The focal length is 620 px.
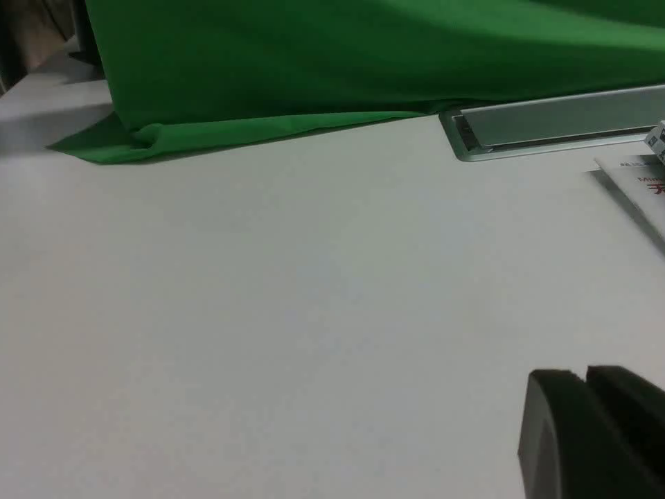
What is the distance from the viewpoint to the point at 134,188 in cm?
57.1

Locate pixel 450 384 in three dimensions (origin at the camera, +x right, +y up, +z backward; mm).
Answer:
(61, -70, -320)

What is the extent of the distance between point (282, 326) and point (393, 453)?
0.12 metres

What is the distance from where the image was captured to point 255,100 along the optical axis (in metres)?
0.60

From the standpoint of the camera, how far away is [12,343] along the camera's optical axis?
16.05 inches

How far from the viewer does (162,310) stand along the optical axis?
41.1 cm

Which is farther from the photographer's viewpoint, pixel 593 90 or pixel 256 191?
pixel 593 90

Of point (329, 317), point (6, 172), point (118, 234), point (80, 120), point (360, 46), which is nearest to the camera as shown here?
point (329, 317)

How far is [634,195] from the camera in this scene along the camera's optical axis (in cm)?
43.4

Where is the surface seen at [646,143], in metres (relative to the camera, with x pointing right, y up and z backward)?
(0.231, 0.078, -0.460)

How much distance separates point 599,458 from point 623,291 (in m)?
0.30

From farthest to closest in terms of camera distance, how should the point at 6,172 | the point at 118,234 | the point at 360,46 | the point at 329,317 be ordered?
the point at 6,172 → the point at 360,46 → the point at 118,234 → the point at 329,317

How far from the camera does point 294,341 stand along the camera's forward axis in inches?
14.41

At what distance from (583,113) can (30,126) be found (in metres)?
0.61

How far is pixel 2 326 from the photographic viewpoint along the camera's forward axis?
16.69 inches

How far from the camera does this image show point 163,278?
1.451 feet

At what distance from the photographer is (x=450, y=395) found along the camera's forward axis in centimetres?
31.5

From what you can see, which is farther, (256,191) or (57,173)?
(57,173)

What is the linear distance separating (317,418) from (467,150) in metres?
0.30

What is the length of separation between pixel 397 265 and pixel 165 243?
0.18 m

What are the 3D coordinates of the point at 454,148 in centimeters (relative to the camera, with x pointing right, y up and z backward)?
(10.5, 8.7, -54.0)

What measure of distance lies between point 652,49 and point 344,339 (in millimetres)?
440

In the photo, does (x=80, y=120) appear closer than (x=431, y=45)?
No
